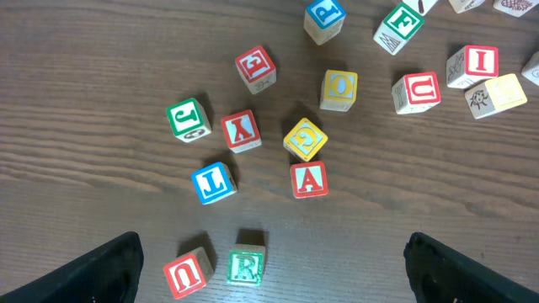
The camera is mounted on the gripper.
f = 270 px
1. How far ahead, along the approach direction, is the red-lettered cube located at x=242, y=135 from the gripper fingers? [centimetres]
The red-lettered cube located at x=242, y=135: 16.0 cm.
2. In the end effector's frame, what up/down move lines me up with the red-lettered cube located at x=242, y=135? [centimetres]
In the gripper's own frame, the vertical correction needed to align with the red-lettered cube located at x=242, y=135 is 2.5 cm down.
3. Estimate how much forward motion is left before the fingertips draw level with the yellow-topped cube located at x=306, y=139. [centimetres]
Around 15.7 cm to go.
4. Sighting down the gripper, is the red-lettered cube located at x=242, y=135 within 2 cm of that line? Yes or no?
No
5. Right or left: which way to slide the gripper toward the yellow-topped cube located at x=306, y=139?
The answer is right.
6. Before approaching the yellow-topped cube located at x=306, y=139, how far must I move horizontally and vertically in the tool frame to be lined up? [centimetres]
You'd move 3.2 cm to the right and 2.7 cm down.
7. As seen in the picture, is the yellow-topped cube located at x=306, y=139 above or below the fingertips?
In the picture, the yellow-topped cube located at x=306, y=139 is above the fingertips.
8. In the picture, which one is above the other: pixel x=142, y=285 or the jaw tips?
In the picture, the jaw tips are above pixel x=142, y=285.
